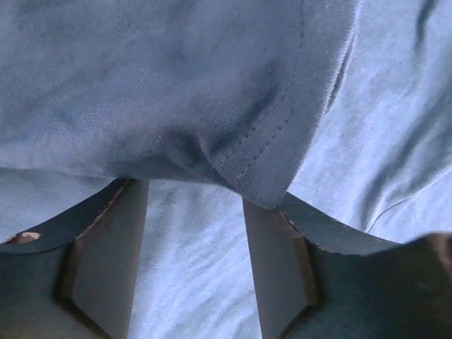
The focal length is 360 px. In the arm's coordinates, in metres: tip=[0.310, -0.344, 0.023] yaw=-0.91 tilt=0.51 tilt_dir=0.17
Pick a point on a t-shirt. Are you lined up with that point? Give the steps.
T-shirt: at (132, 39)
Spot straight below the gripper: (187, 166)
Error right in the image ≈ -0.019 m
Error up in the image ≈ 0.055 m
Image right, in the arm's axes = (cos(yaw), sin(yaw)) = (cos(-0.91), sin(-0.91)) = (0.614, -0.790)
Image up, in the arm's axes = (-sin(yaw), cos(yaw)) = (0.790, 0.614)
Move = error right × image right + error up × image up = -0.019 × (0.614, -0.790) + 0.055 × (0.790, 0.614) = (0.032, 0.049) m
Goal = tip + move = (0.310, -0.344) + (0.032, 0.049) = (0.342, -0.295) m
Length of the move = √(0.032² + 0.049²) = 0.059 m
Lined up (within 0.02 m)? 0.059 ≥ 0.02, so no
